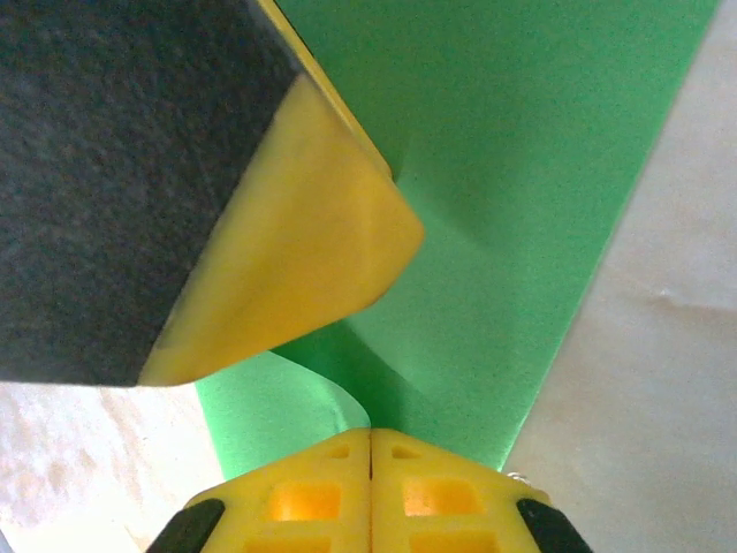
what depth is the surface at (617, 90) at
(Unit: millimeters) approx. 75 mm
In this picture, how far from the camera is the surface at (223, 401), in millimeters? approx. 125 mm
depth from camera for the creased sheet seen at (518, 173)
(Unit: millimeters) approx. 84 mm
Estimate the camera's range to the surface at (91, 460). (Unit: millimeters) approx. 172 mm
